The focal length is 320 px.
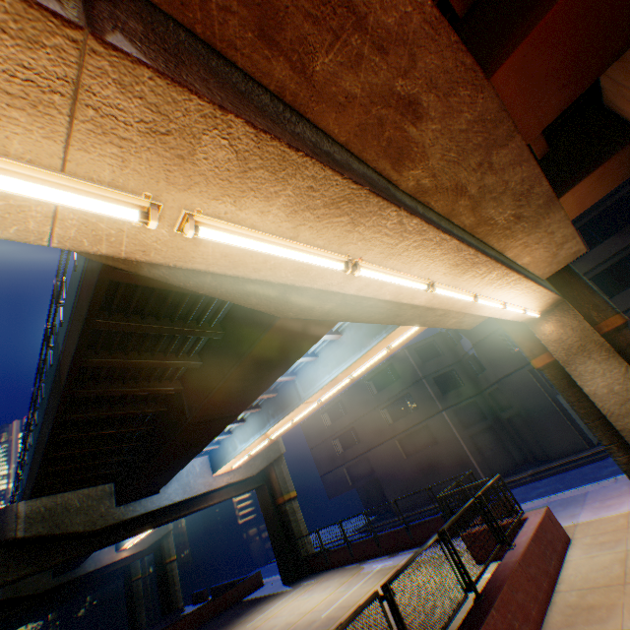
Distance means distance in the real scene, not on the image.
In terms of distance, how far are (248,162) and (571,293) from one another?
535 inches

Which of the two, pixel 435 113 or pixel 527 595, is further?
pixel 527 595

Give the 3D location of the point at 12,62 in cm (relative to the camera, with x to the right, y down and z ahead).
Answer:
(-150, -125, 156)

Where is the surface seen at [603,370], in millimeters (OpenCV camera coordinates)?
(9788, 1884, 10672)

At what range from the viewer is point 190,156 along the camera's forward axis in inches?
89.0

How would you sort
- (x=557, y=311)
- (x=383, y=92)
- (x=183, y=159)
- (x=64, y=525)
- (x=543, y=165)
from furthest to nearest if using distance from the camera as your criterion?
(x=64, y=525) > (x=557, y=311) > (x=543, y=165) > (x=383, y=92) > (x=183, y=159)

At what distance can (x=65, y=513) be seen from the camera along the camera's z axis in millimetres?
15320

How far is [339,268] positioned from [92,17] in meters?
2.89

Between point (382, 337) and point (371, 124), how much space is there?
9011mm

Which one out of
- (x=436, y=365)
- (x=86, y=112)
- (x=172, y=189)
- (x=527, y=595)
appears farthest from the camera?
(x=436, y=365)

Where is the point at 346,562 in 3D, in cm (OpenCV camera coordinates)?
(184, 1469, 1869)

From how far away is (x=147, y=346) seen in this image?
9.16 meters

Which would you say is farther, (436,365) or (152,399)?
(436,365)

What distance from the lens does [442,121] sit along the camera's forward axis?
12.2 ft

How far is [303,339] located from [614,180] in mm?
9654

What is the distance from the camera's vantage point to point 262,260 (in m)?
3.46

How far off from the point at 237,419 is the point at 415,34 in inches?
709

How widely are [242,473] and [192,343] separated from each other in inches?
603

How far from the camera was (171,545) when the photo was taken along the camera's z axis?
3825cm

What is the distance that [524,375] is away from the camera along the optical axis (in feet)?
71.7

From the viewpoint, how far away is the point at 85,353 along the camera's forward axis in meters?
8.12

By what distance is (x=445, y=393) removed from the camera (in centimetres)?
2655

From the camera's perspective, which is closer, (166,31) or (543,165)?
(166,31)
